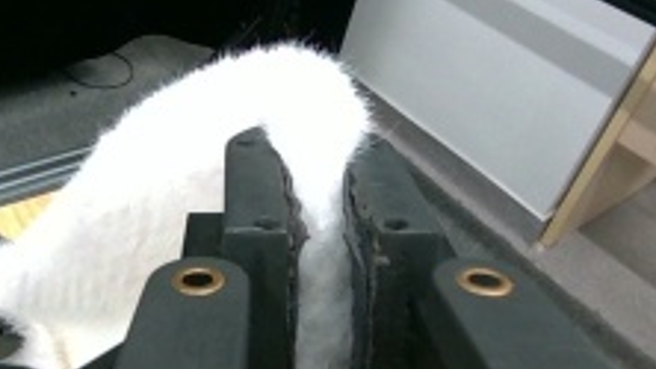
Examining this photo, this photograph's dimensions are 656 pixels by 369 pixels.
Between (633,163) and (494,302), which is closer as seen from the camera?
(494,302)

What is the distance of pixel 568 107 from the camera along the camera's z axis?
4.618ft

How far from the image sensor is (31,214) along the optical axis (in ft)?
1.709

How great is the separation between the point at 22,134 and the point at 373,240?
1594mm

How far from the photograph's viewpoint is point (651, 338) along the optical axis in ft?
4.695

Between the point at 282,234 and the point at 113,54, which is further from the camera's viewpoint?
the point at 113,54

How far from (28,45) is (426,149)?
104.1 cm

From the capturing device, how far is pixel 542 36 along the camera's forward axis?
1.390 m

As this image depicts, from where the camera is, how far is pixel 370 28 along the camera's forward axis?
1.731m

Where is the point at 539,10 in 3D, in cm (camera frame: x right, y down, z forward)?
(43.5, -36.5, 137.2)

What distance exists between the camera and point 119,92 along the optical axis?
1690mm

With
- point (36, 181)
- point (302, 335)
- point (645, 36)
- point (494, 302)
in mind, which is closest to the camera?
point (494, 302)

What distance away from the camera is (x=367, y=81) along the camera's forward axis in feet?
5.938

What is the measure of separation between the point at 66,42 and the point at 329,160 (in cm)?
161.2

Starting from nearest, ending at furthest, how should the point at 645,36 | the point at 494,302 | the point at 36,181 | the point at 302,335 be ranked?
the point at 494,302, the point at 302,335, the point at 645,36, the point at 36,181

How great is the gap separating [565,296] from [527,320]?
150.0cm

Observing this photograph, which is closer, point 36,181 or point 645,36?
point 645,36

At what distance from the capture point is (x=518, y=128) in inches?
59.46

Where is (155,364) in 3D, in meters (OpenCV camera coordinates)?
(-0.016, 0.016, 0.058)

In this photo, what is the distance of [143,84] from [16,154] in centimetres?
44.0

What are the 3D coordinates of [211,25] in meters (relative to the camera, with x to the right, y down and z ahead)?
(-0.338, -0.461, 1.801)

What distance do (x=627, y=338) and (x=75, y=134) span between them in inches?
51.68

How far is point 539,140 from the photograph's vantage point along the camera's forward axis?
4.870 ft
